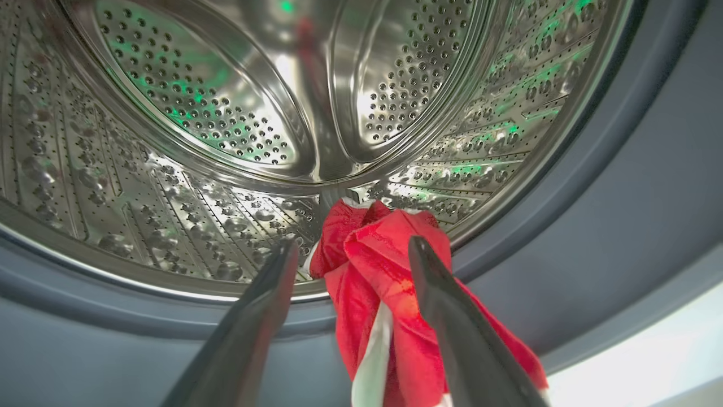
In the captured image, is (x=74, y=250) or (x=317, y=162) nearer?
(x=74, y=250)

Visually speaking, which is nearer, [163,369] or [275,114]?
[163,369]

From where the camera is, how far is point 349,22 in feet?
1.053

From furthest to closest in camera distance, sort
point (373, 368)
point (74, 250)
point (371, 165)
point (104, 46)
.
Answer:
point (371, 165), point (104, 46), point (74, 250), point (373, 368)

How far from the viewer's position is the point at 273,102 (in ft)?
1.235

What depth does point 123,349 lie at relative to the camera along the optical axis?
0.142 m

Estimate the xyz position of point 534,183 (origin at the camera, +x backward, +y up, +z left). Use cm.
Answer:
(-14.8, 0.6, -9.3)

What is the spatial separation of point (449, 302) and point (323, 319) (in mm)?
124

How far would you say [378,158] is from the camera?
1.453ft

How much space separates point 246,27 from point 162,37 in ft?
0.317

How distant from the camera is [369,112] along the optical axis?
0.403 meters

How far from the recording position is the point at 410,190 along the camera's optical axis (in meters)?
0.397

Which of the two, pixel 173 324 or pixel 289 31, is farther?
pixel 289 31

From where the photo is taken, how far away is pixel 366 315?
13.6 centimetres

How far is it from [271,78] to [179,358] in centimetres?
32.2

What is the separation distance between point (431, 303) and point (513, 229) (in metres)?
0.098

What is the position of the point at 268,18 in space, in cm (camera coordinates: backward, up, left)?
(-31.3, 20.3, 10.8)

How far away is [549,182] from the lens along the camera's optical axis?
0.140 meters

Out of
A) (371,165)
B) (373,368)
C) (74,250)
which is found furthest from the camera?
(371,165)

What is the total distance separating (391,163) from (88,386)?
393 millimetres

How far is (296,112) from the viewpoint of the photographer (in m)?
0.387

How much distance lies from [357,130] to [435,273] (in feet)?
1.159

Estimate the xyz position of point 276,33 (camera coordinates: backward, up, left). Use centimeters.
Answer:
(-32.6, 19.3, 10.1)
